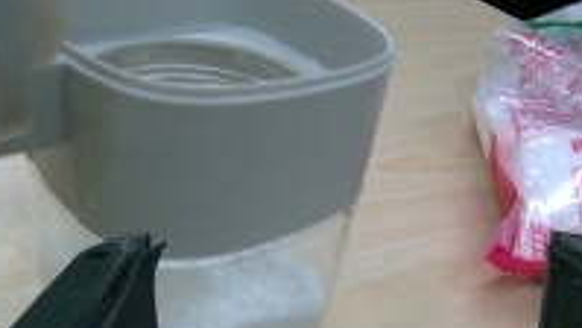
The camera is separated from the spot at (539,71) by 307 mm.
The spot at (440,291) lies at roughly 239 mm from the camera.
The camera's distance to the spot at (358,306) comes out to 224 mm.
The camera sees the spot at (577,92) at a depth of 284 mm.
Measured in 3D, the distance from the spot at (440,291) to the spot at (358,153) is 114 mm.
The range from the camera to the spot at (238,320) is 148 mm.
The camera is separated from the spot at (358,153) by 146 mm.
